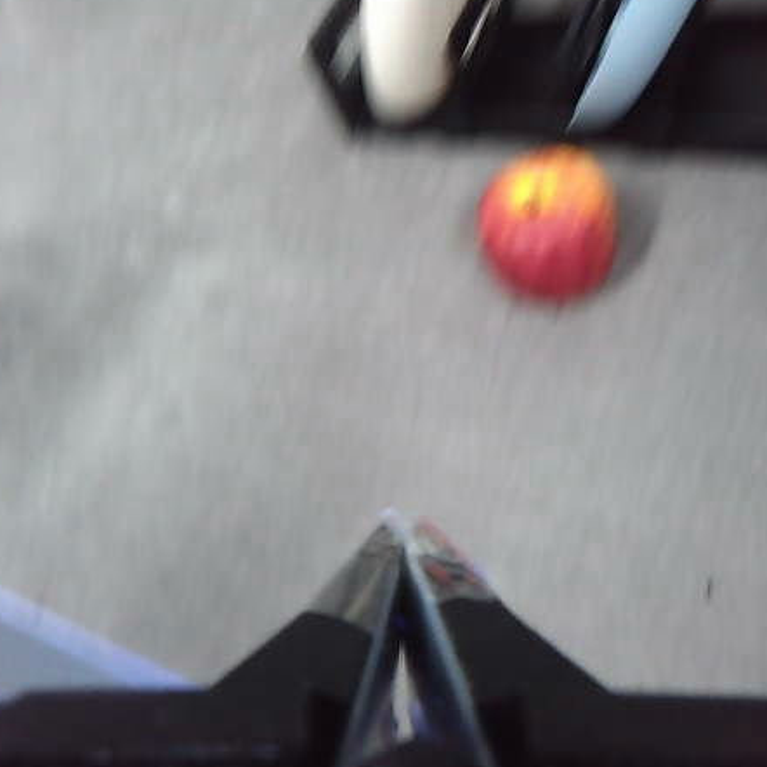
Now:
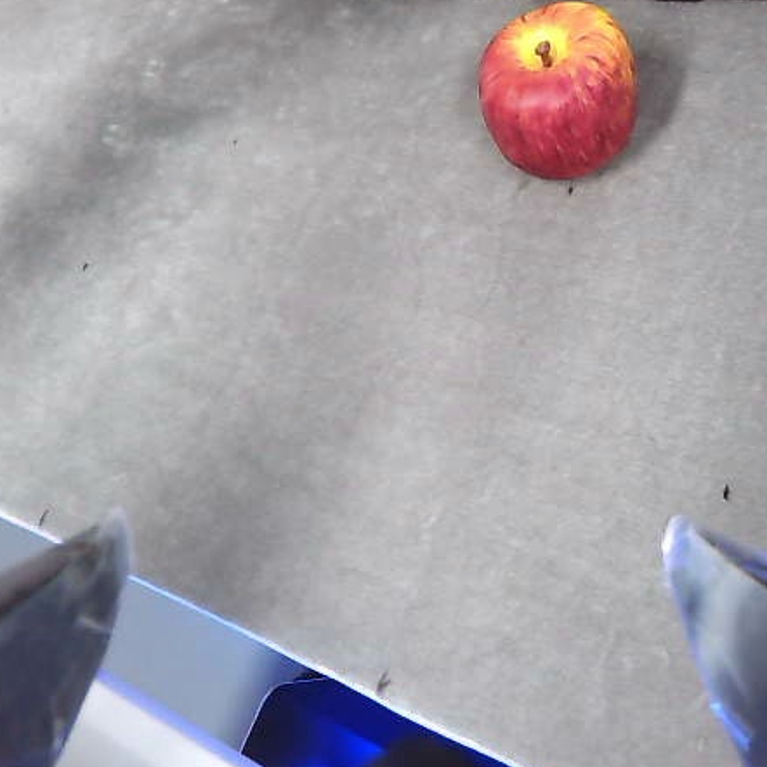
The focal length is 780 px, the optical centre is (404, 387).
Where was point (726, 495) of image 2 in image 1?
[709, 591]
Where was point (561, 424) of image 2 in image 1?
[553, 521]
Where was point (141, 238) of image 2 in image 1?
[156, 344]
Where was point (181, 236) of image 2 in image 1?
[195, 343]
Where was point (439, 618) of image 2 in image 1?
hidden
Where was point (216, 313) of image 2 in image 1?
[224, 413]
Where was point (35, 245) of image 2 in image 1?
[52, 348]
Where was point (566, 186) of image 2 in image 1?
[555, 308]
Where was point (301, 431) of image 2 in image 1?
[301, 525]
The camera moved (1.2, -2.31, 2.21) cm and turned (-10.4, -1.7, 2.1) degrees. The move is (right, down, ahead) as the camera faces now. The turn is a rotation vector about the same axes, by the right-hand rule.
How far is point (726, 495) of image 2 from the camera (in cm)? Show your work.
Same point in image 1: (709, 591)
Lens distortion: small
Without the rotation = (709, 591) rotated by (10.4, 1.7, -2.1) degrees = (731, 435)
Disparity in y = 435 - 495 = -60 px
Pixels from centre = 435 - 387 = 48 px
Depth = (focal length · move down - pixels from centre · move ahead) / disparity = (780 · (-2.31) - 48 · 2.21) / (-60) = (-1801.8 - 106.08) / (-60) = -1907.88 / (-60) = 31.8 cm
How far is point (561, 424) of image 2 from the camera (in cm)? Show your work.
Same point in image 1: (553, 521)
Lens distortion: small
Without the rotation = (553, 521) rotated by (10.4, 1.7, -2.1) degrees = (577, 373)
Disparity in y = 373 - 424 = -51 px
Pixels from centre = 373 - 387 = -14 px
Depth = (focal length · move down - pixels from centre · move ahead) / disparity = (780 · (-2.31) - (-14) · 2.21) / (-51) = (-1801.8 - (-30.94)) / (-51) = -1770.86 / (-51) = 34.7 cm
